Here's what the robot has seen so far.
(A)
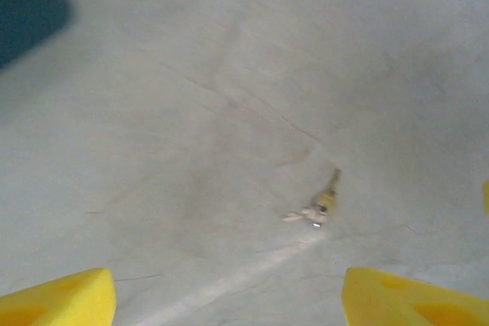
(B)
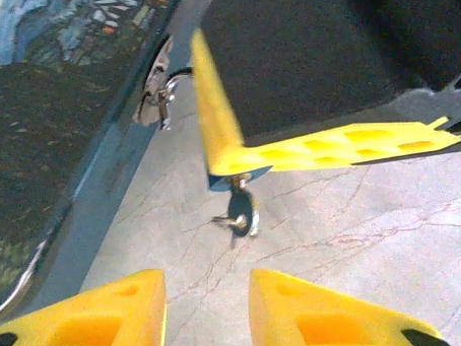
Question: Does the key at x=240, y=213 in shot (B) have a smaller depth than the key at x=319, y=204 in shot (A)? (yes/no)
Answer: yes

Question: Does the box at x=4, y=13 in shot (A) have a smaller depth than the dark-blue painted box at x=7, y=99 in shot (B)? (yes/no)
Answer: no

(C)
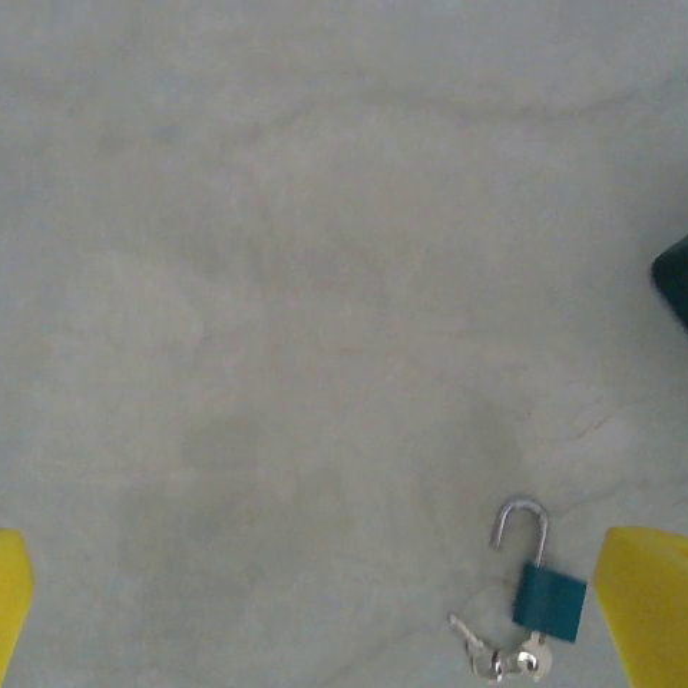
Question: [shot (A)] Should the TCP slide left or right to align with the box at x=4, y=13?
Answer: left

